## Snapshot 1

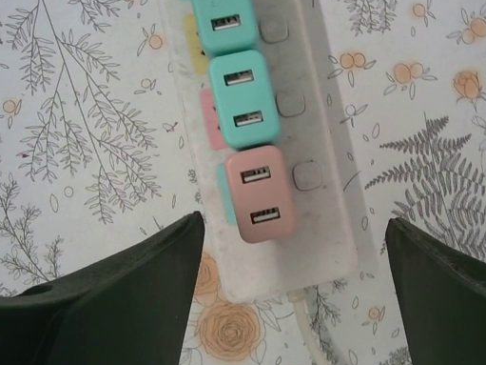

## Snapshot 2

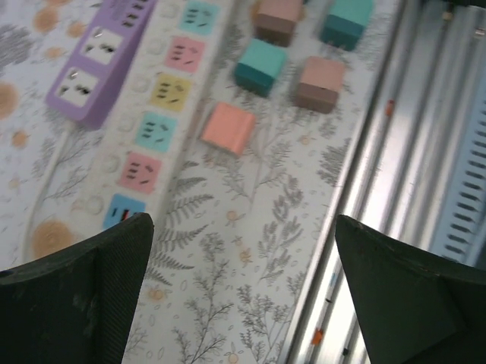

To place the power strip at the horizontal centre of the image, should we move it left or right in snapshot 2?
right
